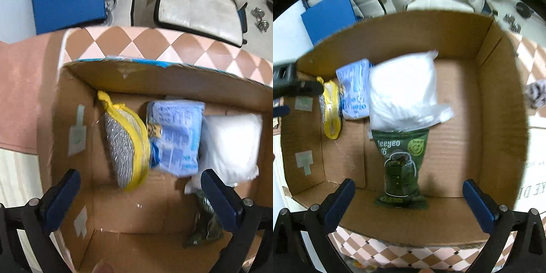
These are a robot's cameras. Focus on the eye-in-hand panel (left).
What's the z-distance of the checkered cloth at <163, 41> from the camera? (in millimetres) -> 215 mm
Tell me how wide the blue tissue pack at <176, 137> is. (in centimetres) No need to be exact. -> 6 cm
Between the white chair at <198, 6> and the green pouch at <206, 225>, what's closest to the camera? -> The green pouch
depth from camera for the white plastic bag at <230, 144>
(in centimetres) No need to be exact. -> 17 cm
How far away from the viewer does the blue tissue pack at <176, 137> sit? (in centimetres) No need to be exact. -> 17 cm
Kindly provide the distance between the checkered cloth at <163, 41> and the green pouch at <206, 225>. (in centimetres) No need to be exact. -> 30 cm
